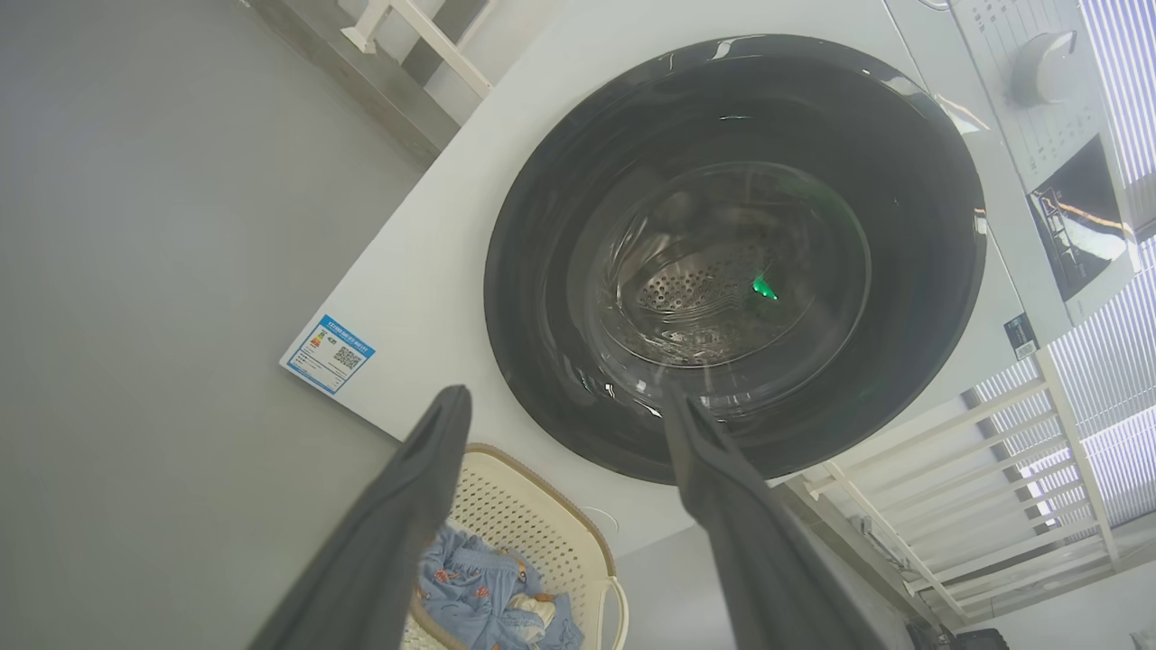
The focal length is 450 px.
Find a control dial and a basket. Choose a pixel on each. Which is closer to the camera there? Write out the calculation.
Control dial: at (1045, 73), depth ~ 32.9 cm
Basket: at (511, 508), depth ~ 62.6 cm
Comparison: 32.9 < 62.6
Answer: control dial
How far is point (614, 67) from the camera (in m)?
0.347
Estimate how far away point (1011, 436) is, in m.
1.691
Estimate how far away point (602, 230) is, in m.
0.438
